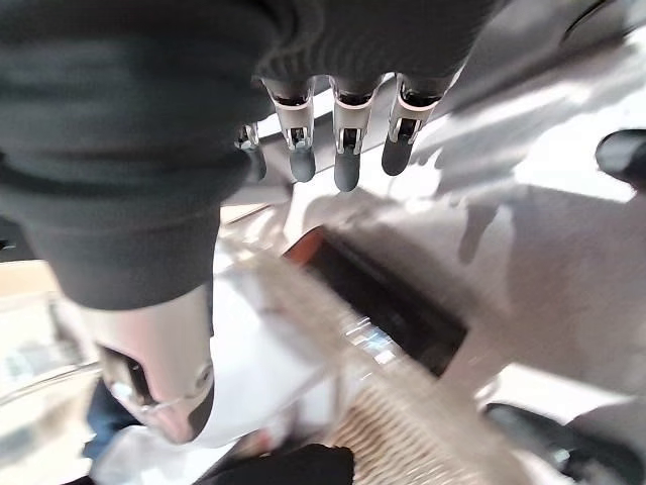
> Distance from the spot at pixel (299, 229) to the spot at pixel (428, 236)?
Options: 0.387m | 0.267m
0.267m
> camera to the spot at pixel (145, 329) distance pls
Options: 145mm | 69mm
69mm
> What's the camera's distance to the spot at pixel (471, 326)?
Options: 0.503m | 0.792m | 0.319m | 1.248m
0.503m
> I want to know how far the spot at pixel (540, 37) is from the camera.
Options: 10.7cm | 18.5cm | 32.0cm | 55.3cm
32.0cm
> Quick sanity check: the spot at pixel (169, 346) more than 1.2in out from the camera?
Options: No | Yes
Yes
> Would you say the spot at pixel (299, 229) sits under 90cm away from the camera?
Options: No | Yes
Yes
